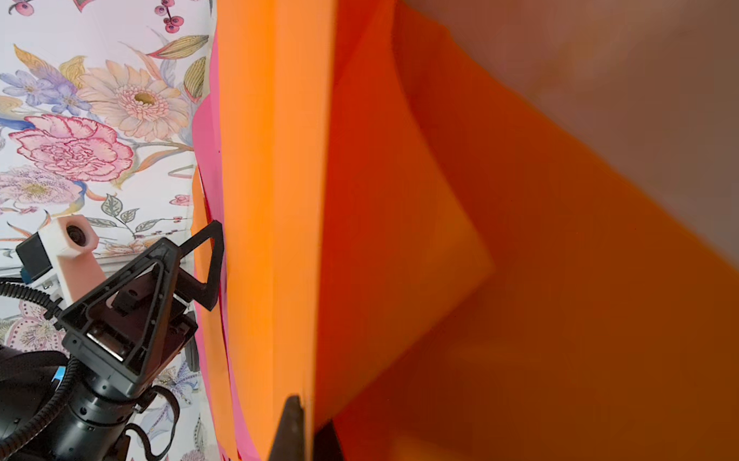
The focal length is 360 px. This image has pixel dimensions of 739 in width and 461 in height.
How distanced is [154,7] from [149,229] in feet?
1.67

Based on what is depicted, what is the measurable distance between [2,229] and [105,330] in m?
0.56

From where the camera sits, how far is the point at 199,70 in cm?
37.1

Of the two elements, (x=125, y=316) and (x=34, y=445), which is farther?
(x=34, y=445)

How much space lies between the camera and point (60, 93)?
1.081 ft

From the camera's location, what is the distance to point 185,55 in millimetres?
347

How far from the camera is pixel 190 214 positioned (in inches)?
26.59

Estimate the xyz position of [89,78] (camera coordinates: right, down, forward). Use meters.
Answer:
(-0.292, -0.149, 0.327)

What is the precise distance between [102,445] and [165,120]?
33.5 cm

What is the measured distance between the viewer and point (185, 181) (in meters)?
0.56

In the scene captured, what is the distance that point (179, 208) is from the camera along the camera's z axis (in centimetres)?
63.9

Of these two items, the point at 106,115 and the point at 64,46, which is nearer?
the point at 64,46

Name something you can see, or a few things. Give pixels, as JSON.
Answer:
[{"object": "orange sheet", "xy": [527, 352]}]

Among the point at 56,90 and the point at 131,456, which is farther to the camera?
the point at 131,456

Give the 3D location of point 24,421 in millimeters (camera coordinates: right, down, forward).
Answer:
(-239, 125, 217)

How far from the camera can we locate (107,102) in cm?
36.3

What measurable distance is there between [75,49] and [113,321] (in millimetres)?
260

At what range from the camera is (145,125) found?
41.3 cm
